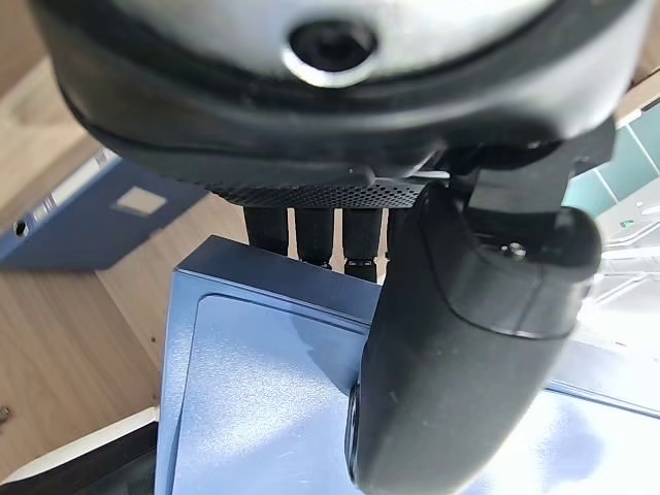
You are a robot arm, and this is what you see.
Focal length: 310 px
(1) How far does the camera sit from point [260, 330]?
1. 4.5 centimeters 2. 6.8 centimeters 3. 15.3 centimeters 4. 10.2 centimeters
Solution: 4
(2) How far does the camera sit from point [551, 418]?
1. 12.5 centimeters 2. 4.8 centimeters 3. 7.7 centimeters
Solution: 1
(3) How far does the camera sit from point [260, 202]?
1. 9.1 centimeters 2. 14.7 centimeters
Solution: 1
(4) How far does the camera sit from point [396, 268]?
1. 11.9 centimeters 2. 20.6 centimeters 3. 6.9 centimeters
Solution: 3
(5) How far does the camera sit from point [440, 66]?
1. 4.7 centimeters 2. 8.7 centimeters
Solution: 1
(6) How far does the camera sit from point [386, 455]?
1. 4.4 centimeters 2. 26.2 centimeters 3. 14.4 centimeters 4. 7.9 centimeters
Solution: 4
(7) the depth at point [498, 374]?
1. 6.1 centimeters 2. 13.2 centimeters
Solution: 1
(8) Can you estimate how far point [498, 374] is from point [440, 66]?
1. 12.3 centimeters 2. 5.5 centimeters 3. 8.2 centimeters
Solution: 2
